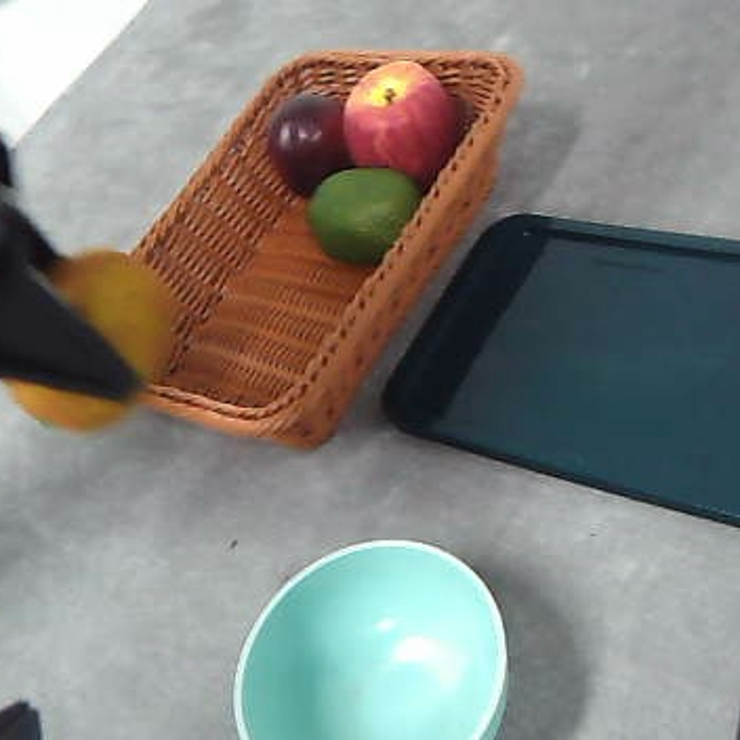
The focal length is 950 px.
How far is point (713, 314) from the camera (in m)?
0.489
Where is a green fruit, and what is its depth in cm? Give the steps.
Position in the image: (362, 213)
Opposite edges: (329, 256), (385, 169)
Size in pixels = sqrt((385 - 329)^2 + (256 - 169)^2) = 103 px
Real size ≈ 5.9 cm
Depth = focal length * real size / size in pixels = 950 * 5.9 / 103 = 54.4 cm
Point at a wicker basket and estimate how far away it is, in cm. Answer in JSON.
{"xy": [312, 253], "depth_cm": 61.6}
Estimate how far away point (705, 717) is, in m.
0.389
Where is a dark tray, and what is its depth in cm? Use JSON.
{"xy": [688, 371], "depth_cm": 47.6}
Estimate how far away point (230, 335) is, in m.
0.603
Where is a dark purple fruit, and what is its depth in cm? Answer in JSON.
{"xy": [312, 139], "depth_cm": 59.1}
